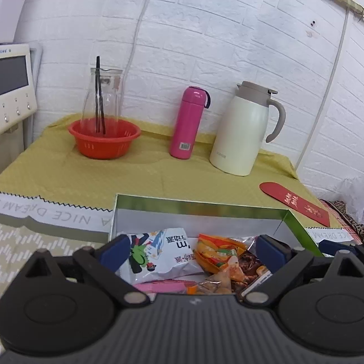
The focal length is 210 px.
Question: From where this photo was taken, how far away is the green-rimmed box at (x=199, y=205), in centimeters?
Answer: 28.3

Question: Pixel (x=259, y=312) — depth, in centimeters?
Answer: 5.0

Question: From the camera, how far is the orange packet at (x=218, y=251), in centimeters?
Answer: 26.0

